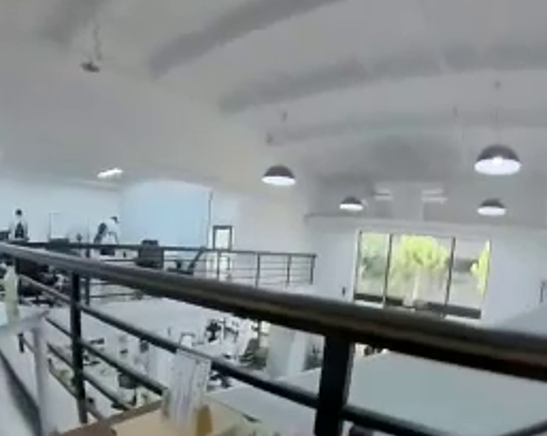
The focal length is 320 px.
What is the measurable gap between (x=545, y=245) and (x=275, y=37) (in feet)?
17.540

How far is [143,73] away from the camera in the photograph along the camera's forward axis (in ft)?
13.976

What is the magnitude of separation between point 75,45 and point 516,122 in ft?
19.336

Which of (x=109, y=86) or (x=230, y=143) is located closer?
(x=109, y=86)

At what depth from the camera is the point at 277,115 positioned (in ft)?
17.654

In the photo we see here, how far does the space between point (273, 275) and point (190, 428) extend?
5641 mm

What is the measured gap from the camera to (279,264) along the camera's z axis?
20.150 feet

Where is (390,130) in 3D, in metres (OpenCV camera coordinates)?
(1.839, -1.425, 4.953)

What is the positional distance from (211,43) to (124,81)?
1377 millimetres

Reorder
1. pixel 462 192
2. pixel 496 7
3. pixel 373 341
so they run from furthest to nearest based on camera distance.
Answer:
pixel 462 192, pixel 496 7, pixel 373 341

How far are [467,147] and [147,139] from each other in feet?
17.245

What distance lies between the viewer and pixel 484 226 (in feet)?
16.765

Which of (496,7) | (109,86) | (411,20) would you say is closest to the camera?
(496,7)

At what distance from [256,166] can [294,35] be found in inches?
105.32

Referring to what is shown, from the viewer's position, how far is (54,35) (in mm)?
3216

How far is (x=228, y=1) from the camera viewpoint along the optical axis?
310.3cm

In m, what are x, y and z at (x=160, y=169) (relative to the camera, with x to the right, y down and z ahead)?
(-1.765, -0.793, 4.988)

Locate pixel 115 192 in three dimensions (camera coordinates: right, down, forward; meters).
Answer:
(-3.171, -0.576, 6.245)

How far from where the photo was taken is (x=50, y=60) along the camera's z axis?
349.9cm

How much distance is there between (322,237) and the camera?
21.627ft

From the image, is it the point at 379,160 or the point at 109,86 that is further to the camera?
the point at 379,160

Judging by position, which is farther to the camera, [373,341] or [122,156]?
[122,156]

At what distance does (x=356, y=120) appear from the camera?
521.1cm
